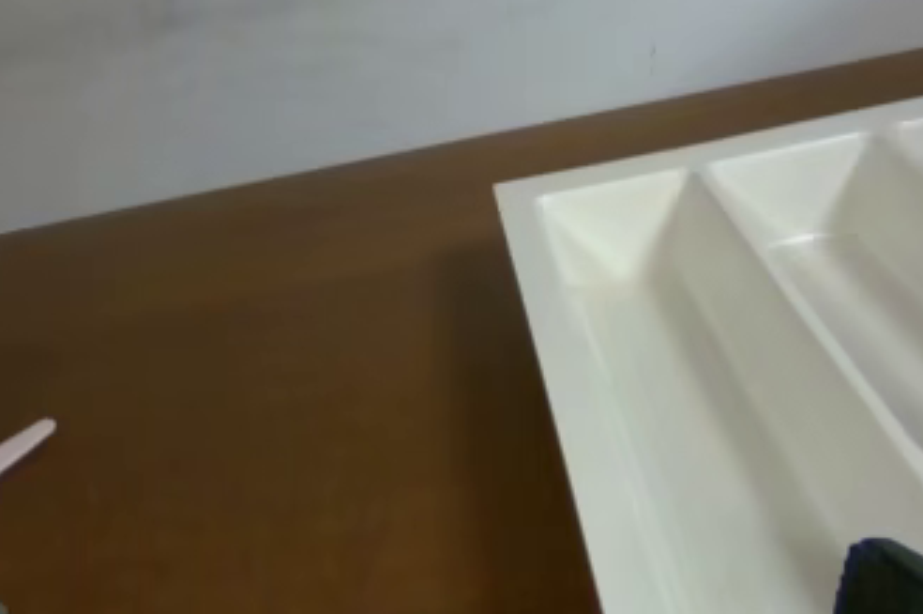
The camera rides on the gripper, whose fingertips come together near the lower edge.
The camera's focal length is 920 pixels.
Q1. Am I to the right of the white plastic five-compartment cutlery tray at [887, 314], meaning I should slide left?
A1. No

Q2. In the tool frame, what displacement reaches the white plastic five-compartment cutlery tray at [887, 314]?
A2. Right: 196 mm; down: 109 mm; forward: 258 mm

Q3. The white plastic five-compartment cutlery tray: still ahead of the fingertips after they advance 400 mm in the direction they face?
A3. No

